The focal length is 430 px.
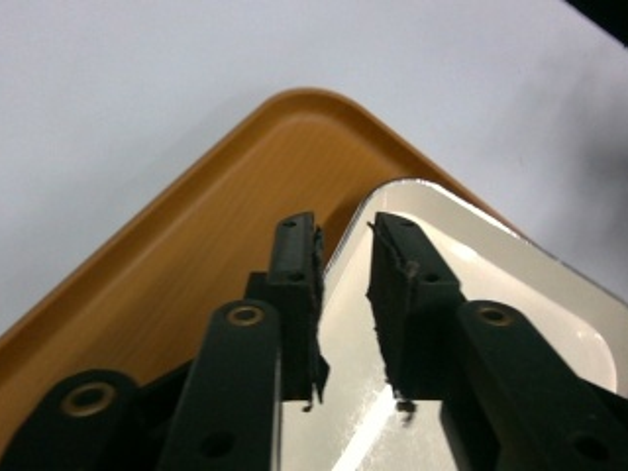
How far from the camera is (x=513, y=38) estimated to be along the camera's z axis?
0.917ft

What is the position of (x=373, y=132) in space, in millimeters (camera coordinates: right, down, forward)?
(28, -49, 203)

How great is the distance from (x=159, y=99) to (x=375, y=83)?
0.112m

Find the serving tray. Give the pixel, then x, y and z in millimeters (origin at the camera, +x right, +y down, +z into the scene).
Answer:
(185,258), at (-49, 9, 162)

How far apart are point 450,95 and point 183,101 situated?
14.7 cm

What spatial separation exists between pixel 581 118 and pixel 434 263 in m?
0.248

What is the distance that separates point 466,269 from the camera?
7.74 inches

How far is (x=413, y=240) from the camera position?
92 millimetres

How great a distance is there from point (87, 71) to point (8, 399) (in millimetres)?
135

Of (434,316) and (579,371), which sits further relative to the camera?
(579,371)

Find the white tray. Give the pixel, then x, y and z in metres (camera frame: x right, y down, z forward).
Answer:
(519, 295), at (0.095, 0.028, 0.199)

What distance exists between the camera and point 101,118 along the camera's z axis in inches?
7.00

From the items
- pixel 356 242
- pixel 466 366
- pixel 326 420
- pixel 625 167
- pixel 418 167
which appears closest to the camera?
pixel 466 366

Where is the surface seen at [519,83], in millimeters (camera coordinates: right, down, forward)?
(126, -94, 264)

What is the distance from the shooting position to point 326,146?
201 millimetres

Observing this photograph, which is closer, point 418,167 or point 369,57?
point 418,167

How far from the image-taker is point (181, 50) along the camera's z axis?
203mm

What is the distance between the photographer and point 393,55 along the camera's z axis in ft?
0.794

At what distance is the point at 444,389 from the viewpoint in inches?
3.06
